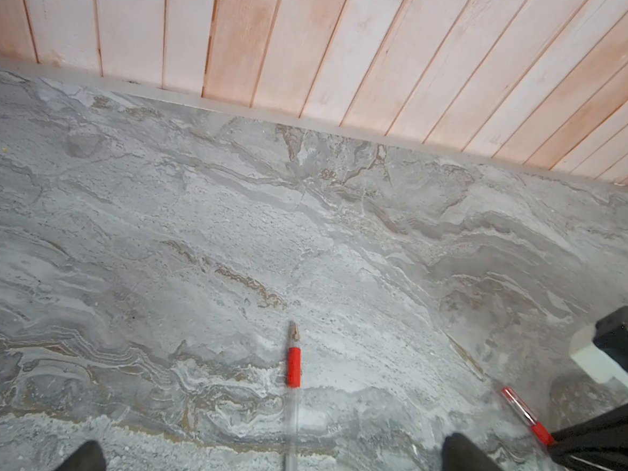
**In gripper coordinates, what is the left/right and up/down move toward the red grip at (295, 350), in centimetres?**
Right: 1.8 cm, down: 11.7 cm.

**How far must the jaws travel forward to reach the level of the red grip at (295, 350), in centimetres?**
16.6 cm.

